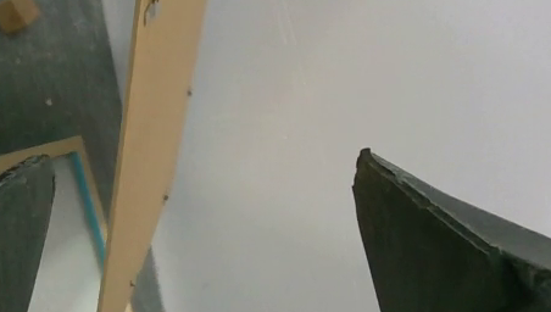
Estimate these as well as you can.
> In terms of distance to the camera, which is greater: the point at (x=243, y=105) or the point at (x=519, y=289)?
The point at (x=243, y=105).
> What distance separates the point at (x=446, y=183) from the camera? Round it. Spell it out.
Sixty-two centimetres.
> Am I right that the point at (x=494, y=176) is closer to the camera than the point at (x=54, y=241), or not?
No.
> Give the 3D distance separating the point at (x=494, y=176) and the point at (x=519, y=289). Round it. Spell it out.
Fifty-seven centimetres.
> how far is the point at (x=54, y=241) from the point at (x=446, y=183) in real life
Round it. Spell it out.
Forty-two centimetres.
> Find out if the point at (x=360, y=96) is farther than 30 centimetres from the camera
Yes.
